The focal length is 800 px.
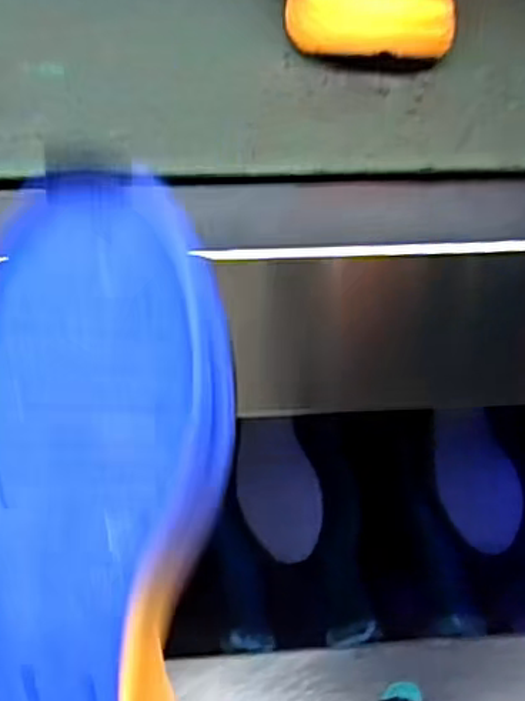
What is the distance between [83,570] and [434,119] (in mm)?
255

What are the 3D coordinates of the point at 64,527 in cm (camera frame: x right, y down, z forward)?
(-6.7, 6.0, 26.1)

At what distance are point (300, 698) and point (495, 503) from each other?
0.28 meters

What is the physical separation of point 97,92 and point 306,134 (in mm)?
98

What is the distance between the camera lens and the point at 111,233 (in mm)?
252

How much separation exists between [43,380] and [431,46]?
0.810ft

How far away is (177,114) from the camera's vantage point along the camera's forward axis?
36.6 centimetres

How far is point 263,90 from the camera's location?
385 mm

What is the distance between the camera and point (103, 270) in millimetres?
256

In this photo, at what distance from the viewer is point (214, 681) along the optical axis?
600mm

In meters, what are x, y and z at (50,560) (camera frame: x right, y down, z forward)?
(-0.071, 0.071, 0.259)

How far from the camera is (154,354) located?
0.25 meters

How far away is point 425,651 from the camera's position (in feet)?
2.10

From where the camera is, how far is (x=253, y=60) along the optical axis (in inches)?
15.88

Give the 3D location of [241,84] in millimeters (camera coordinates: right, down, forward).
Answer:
(-11, -123, 387)

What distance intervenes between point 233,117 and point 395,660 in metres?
0.46

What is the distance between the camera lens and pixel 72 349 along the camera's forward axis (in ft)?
0.86

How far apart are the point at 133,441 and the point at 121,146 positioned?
0.15 meters
